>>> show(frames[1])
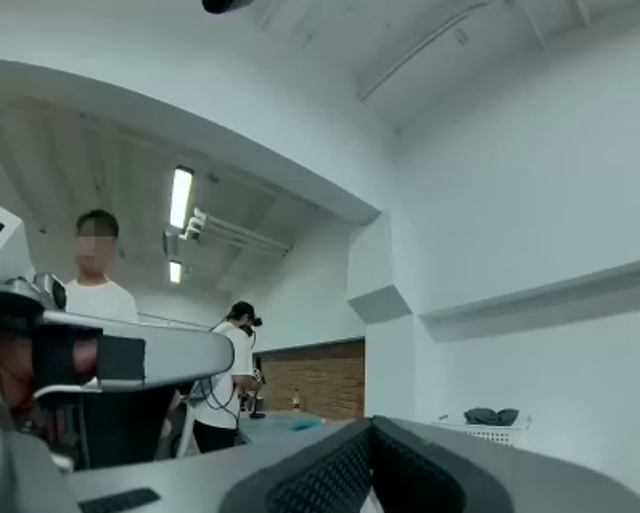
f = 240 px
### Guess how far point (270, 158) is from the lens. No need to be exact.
48 in.

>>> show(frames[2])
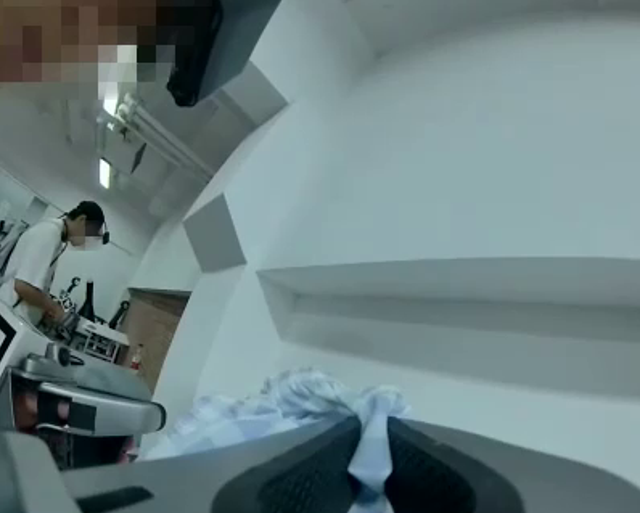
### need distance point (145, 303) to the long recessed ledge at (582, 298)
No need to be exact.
135 in.

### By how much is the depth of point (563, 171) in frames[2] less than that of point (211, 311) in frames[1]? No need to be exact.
207 in.

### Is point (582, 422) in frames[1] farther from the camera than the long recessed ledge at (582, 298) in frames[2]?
Yep.

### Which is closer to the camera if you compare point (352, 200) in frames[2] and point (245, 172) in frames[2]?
Point (352, 200) in frames[2].

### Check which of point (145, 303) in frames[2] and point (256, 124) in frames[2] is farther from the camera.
Point (145, 303) in frames[2].

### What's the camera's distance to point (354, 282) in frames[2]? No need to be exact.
20 in.

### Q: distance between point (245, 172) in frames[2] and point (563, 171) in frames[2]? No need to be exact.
28 in.

